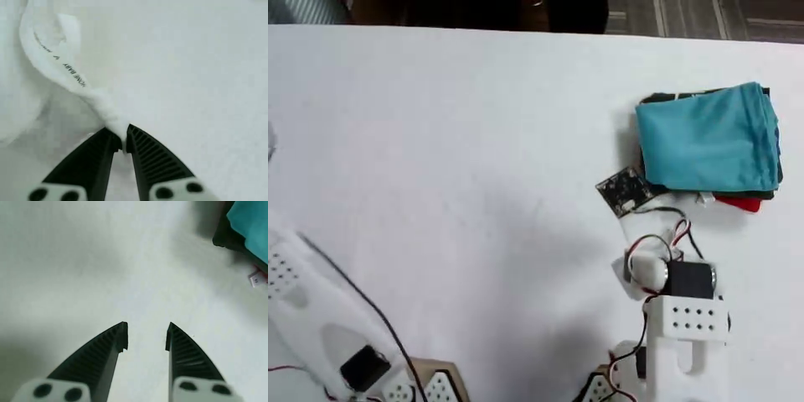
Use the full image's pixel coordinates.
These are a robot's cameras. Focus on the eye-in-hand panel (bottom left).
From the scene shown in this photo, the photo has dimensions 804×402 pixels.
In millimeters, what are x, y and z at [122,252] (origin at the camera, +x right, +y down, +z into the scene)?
(-16, -48, 182)

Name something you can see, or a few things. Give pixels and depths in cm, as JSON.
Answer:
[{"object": "small white tag", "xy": [256, 279], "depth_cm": 20.8}, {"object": "teal shirt", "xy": [251, 221], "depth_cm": 14.2}]

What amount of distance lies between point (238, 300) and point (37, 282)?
8.09 inches

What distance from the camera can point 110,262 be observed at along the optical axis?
7.13 inches

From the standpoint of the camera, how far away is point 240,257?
0.204 m

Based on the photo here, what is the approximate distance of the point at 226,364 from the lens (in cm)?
21.5

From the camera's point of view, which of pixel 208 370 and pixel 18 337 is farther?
pixel 18 337

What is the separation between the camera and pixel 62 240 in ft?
0.562

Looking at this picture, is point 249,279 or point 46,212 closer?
point 46,212

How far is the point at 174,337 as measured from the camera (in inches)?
4.48

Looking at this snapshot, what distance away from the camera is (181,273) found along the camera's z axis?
0.638 ft

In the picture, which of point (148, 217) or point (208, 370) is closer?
point (208, 370)

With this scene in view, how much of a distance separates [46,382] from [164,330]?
13.9 cm

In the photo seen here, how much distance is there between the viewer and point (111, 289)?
184 millimetres

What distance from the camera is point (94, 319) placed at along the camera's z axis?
18.4cm

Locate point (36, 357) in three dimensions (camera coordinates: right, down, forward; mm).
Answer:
(-96, 52, 178)

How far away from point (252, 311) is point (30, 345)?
234 mm

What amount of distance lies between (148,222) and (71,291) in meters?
0.099
